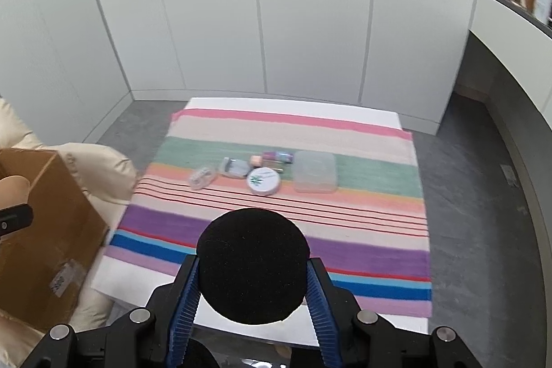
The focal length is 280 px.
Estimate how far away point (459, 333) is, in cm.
62.9
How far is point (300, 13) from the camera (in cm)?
96.2
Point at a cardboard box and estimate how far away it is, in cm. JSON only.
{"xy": [35, 277], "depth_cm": 32.7}
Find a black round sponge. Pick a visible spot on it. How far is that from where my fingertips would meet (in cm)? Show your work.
Where the fingertips would meet: at (252, 269), depth ≈ 12.9 cm
Black round sponge: at (252, 253), depth ≈ 11.7 cm
Forward = object depth − fingertip depth = 11.7 − 12.9 = -1.2 cm
Right of the fingertips ≈ 0.0 cm
Down from the fingertips ≈ -1.1 cm
Straight-line distance = √(forward² + right² + down²) = √((-1.2)² + 0.0² + (-1.1)²) = 1.6 cm
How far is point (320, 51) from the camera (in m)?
1.074
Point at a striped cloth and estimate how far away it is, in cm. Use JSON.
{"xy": [367, 230], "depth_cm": 42.4}
